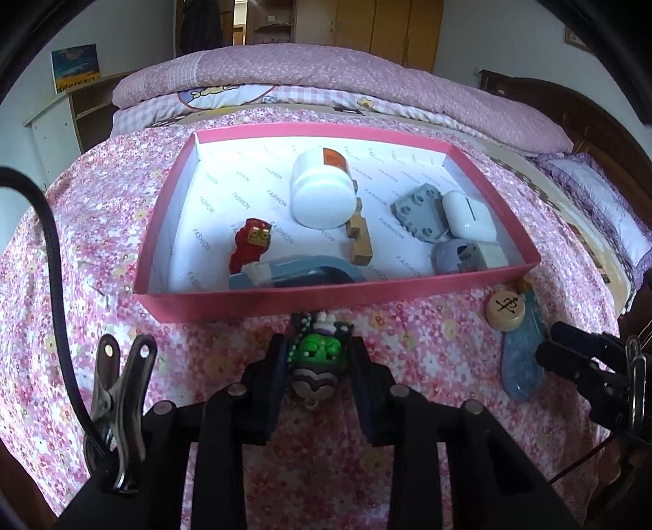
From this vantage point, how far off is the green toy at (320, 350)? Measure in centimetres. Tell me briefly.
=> The green toy at (320, 350) sits about 10.8cm away.
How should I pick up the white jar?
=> Gently, gripping around its sides
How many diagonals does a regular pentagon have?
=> A regular pentagon has five diagonals.
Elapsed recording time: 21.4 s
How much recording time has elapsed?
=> 21.4 seconds
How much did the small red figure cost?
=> Can't tell from the photo
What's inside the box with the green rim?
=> The box's rim is actually pink, and it holds a white jar, a red figure and other small items.
